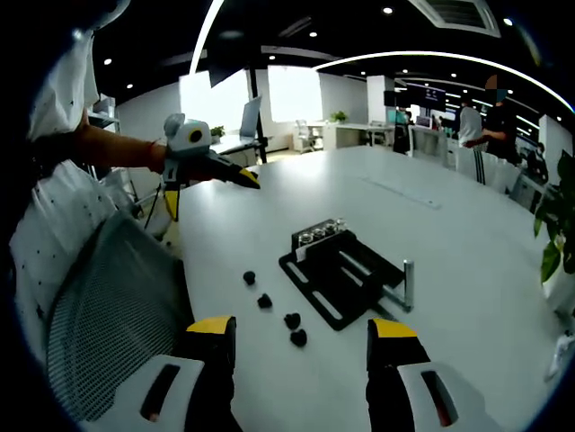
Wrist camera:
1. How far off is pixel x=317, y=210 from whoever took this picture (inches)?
approximately 17.5 in
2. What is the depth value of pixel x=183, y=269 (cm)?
approximately 32.4 cm
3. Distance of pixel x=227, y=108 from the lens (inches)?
approximately 133.6 in
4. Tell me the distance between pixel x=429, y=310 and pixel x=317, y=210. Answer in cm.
approximately 32.1 cm
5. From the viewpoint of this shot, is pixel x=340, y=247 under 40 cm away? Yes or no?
yes
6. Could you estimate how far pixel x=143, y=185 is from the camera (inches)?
approximately 117.6 in
